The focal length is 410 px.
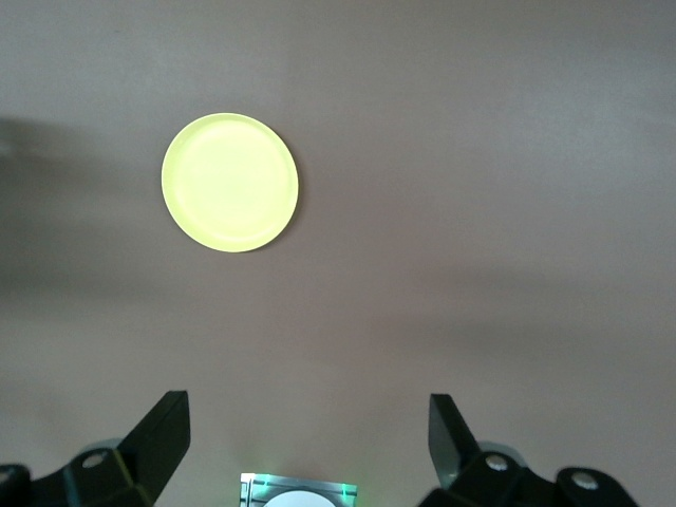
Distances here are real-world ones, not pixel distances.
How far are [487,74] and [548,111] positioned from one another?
0.096 m

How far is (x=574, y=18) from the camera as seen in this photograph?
50.8cm

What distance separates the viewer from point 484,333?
61.0 cm

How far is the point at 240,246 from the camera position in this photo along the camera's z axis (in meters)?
0.580

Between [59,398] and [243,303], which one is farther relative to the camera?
[59,398]

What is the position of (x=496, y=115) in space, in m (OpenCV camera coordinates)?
(0.206, -0.184, 0.537)

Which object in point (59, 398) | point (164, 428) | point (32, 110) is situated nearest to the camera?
point (164, 428)

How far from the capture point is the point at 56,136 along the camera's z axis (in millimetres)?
554

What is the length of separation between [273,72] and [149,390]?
51.4 cm

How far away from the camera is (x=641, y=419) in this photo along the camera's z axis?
63.9 centimetres

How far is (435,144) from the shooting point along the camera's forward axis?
1.796ft

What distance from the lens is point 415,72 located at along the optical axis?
52.6cm

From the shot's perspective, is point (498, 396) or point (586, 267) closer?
point (586, 267)

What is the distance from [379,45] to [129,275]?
1.558 feet

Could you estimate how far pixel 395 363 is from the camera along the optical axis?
2.049ft

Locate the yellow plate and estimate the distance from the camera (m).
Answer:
(230, 181), 0.563 m

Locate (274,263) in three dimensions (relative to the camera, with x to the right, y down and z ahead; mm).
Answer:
(-96, 12, 591)

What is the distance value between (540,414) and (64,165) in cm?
79.8
